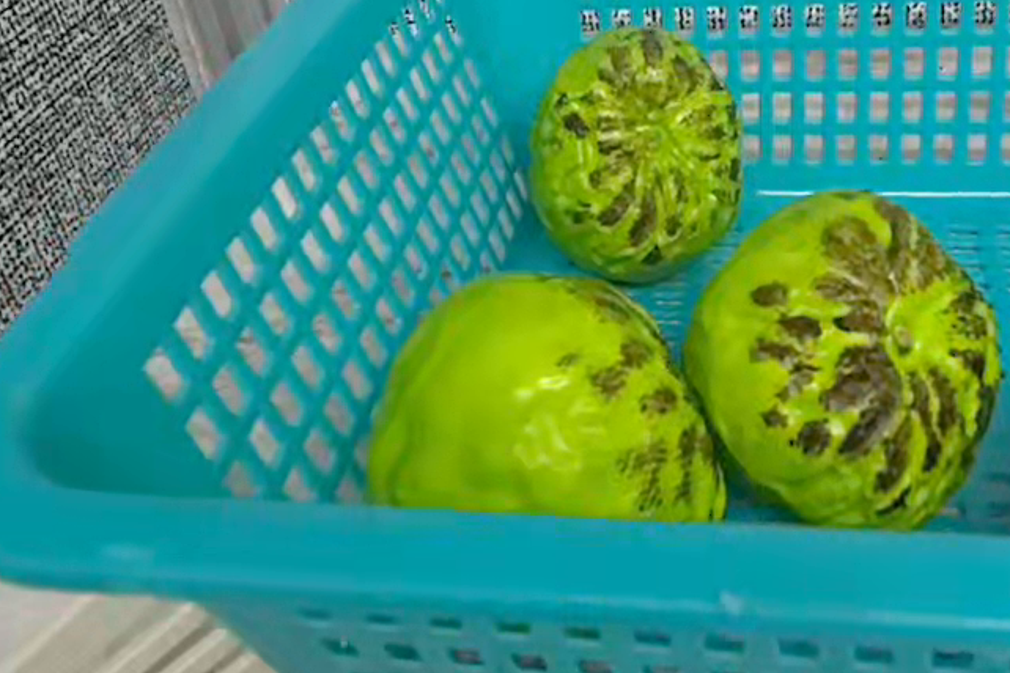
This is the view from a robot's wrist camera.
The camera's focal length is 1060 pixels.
**Question:** How wide does the fruit seen at (842, 356) measure? Use a full sentence.
**Answer:** A grasp on the fruit seen at (842, 356) requires a jaw opening of about 6.5 centimetres.

